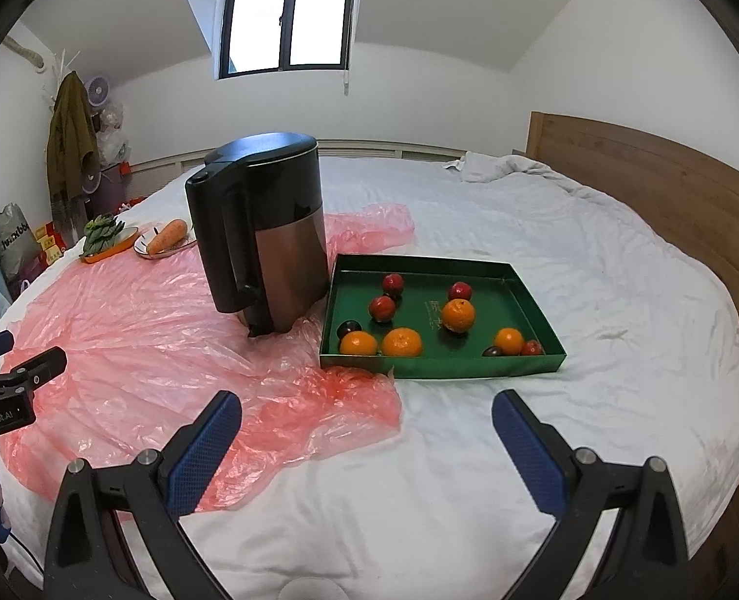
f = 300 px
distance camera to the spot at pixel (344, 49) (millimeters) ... 1532
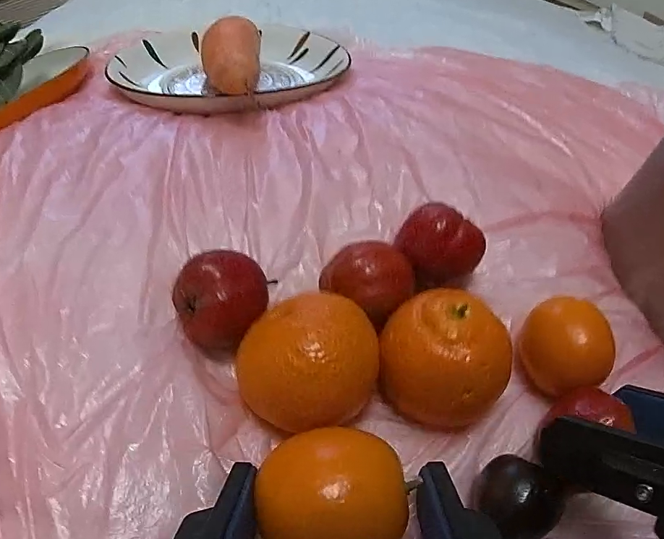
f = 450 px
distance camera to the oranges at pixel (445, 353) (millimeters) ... 124
